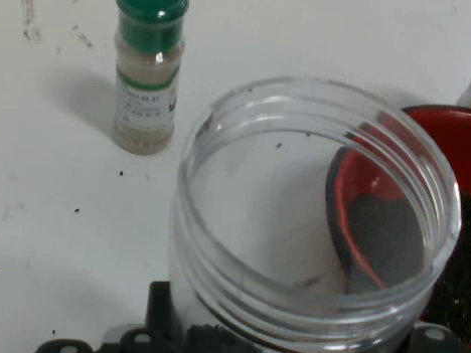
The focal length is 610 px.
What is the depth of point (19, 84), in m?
0.404
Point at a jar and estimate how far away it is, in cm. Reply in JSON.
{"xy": [150, 24], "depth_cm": 30.3}
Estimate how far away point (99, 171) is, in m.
0.373
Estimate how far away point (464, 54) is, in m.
0.460
